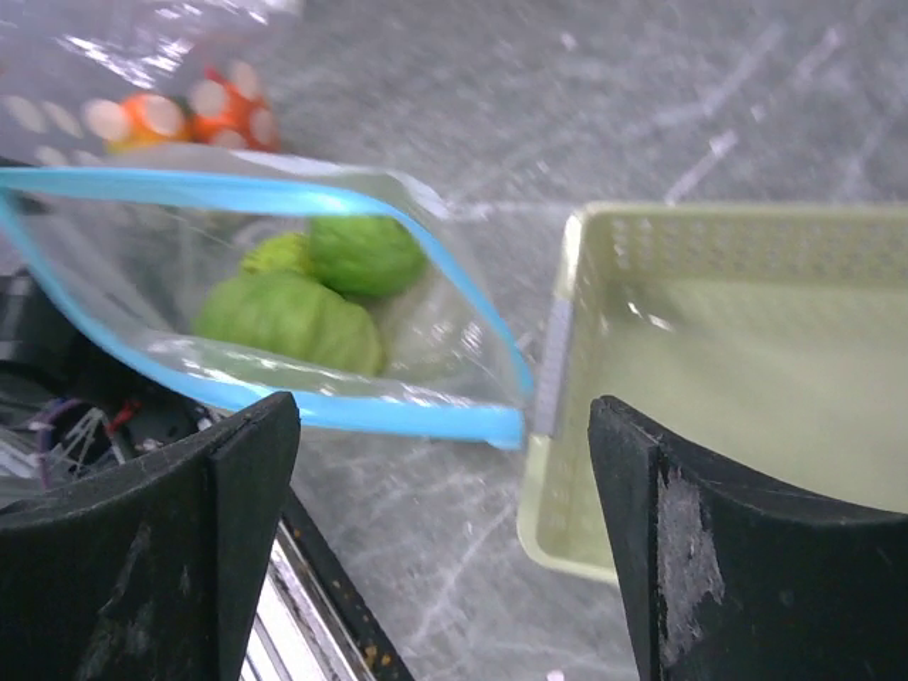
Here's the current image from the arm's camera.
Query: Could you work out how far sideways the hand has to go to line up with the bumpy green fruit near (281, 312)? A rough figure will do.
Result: Left: 9 cm
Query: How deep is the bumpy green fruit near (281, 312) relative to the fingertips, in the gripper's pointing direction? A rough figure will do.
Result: Approximately 11 cm
